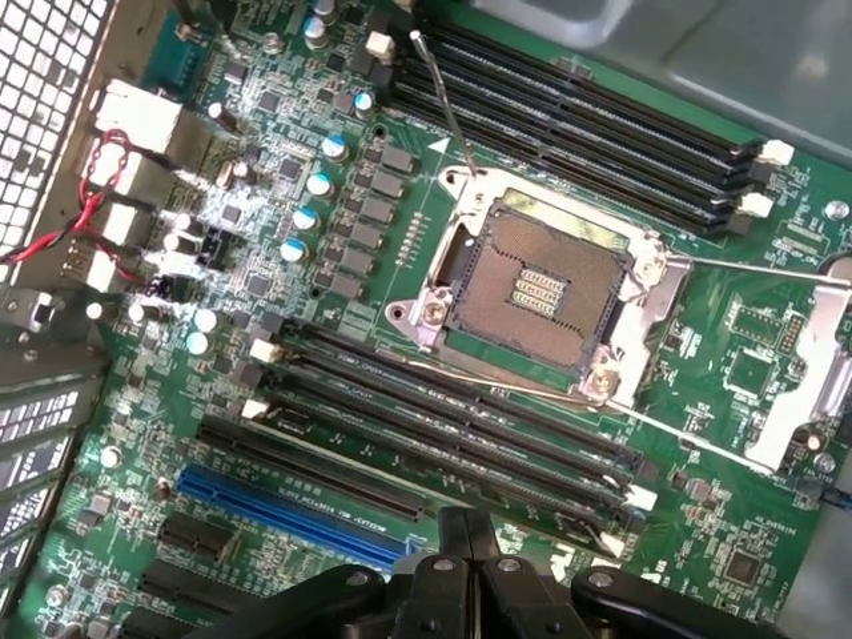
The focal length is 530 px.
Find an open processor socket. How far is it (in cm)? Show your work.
Position in the image: (531, 288)
Edge pixels: (436, 250), (648, 334)
Size in pixels = √((648 − 436)² + (334 − 250)²) = 228 px
True size ≈ 8.7 cm
Depth = focal length × true size / size in pixels = 530 × 8.7 / 228 = 20.2 cm
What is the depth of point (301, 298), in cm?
20.5
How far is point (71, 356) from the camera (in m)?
0.193
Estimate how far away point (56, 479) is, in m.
0.199
